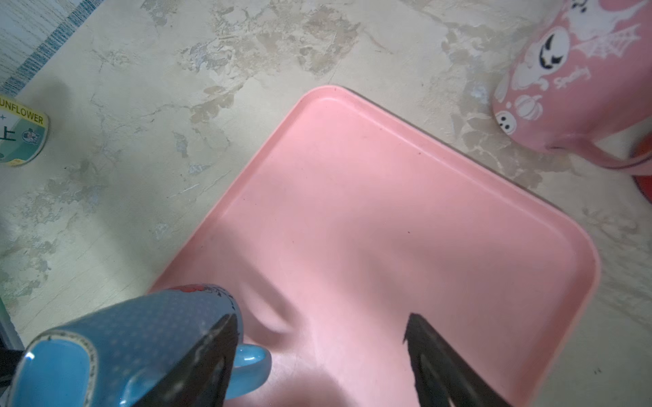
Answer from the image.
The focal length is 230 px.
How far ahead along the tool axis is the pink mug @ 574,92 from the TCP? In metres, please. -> Still 0.085 m.
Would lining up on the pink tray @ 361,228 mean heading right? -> yes
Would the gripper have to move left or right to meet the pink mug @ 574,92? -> Right.
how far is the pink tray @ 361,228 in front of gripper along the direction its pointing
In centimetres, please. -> The pink tray @ 361,228: 10.7 cm.
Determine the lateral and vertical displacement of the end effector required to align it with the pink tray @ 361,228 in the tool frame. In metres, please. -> It's 0.036 m right and 0.023 m down in the gripper's frame.
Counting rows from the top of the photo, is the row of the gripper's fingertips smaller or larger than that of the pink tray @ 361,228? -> The row number is larger for the gripper's fingertips.
